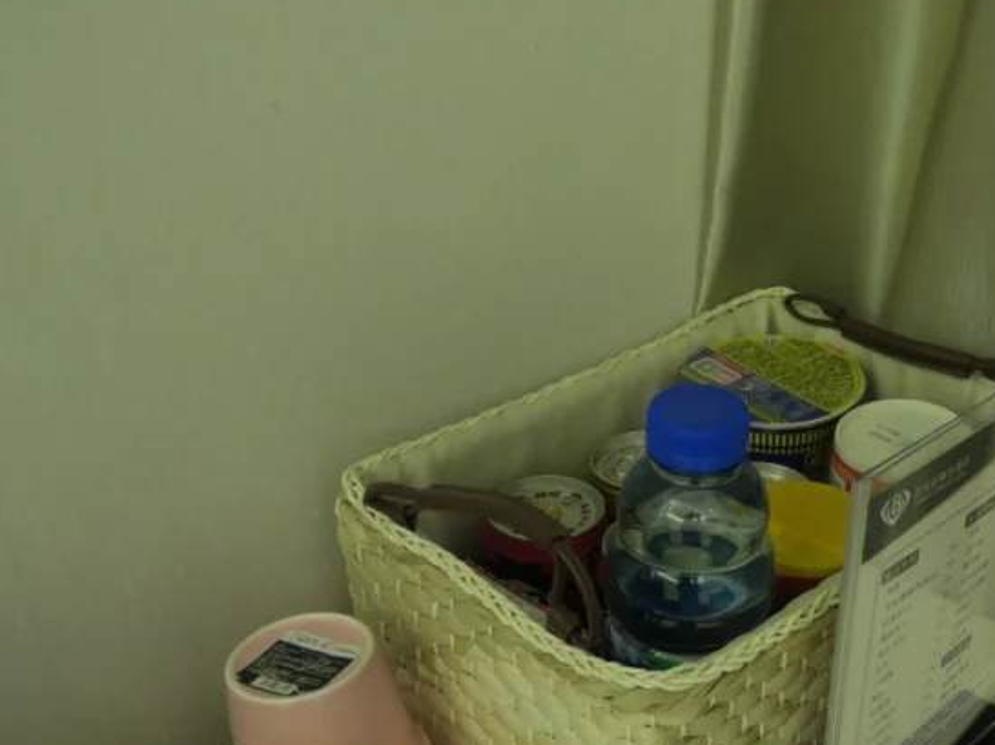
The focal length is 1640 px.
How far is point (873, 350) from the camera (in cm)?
81.7
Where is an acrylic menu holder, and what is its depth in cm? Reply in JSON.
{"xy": [935, 649], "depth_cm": 66.3}
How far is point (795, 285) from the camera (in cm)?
87.4
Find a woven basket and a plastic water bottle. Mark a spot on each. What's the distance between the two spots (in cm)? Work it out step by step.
Woven basket: pixel (578, 709), depth ≈ 59.9 cm
Plastic water bottle: pixel (689, 534), depth ≈ 65.3 cm
Offset across the image ≈ 7.5 cm
Depth offset = 65.3 - 59.9 = 5.4 cm
Distance = sqrt(offset across the image^2 + depth offset^2) = sqrt(7.5^2 + 5.4^2) = 9.2 cm
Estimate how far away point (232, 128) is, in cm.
61.2
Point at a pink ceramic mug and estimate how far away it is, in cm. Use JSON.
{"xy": [334, 724], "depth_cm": 61.2}
